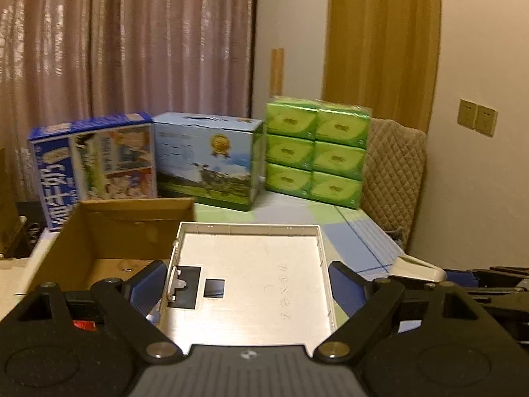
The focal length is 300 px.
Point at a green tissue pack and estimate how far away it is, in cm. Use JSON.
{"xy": [319, 152], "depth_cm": 71.8}
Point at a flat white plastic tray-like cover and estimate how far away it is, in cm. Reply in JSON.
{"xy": [255, 278], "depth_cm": 14.8}
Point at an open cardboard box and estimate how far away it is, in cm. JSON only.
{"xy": [113, 243], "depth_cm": 50.2}
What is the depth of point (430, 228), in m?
1.020
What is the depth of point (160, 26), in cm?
132.2
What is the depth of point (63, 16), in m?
1.131
